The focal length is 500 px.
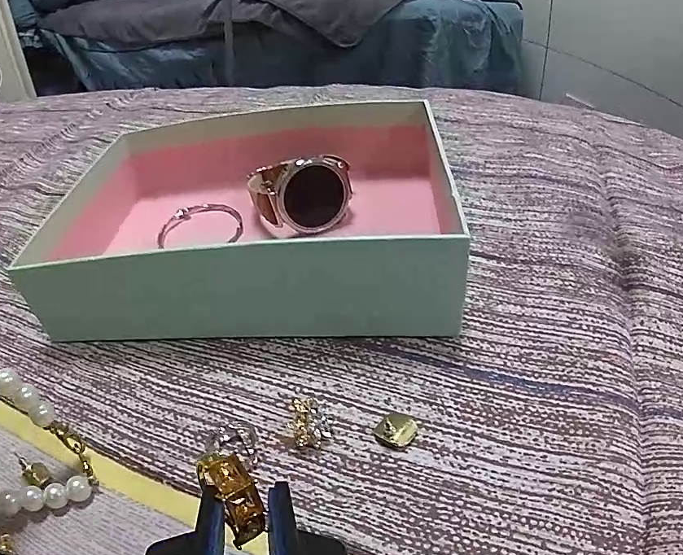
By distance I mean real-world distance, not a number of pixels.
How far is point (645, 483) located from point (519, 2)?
137.2 centimetres

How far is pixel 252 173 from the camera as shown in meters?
0.296

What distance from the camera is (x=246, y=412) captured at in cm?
18.2

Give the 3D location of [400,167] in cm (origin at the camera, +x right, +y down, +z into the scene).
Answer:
(3.8, -7.0, 31.1)

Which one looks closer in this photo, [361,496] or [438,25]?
[361,496]

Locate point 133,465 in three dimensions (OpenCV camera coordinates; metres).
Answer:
(-0.076, 0.069, 0.164)

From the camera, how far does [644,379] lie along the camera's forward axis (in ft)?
0.590

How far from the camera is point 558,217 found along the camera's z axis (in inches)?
10.40

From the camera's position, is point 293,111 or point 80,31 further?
point 80,31

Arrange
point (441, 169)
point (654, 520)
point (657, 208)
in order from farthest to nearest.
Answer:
point (657, 208)
point (441, 169)
point (654, 520)

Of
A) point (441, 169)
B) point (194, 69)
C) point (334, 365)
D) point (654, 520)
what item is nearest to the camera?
point (654, 520)

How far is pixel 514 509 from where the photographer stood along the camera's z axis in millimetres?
142

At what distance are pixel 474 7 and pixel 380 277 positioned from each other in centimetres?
93.3

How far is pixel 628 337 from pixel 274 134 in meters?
0.229

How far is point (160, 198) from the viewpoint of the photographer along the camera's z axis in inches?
12.77

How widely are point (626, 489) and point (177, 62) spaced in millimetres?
1213

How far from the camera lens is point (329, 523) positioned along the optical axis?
143 mm

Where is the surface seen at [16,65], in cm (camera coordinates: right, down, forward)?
(-95.2, -72.3, 122.5)

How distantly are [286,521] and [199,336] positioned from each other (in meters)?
0.132

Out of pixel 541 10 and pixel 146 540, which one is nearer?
pixel 146 540

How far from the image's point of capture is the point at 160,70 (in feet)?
3.786

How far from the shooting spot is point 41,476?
0.156 metres

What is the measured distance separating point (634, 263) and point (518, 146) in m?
0.133
